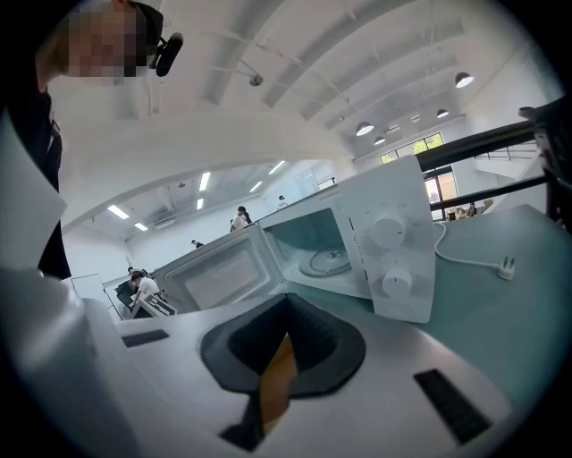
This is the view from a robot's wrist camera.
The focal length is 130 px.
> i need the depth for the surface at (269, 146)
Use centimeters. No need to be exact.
271 cm
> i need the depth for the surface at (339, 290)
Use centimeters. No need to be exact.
30 cm
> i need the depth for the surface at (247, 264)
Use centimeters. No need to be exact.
42 cm
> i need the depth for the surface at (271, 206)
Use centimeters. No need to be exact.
546 cm
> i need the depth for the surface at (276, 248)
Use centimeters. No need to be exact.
47 cm
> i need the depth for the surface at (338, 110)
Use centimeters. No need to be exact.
341 cm
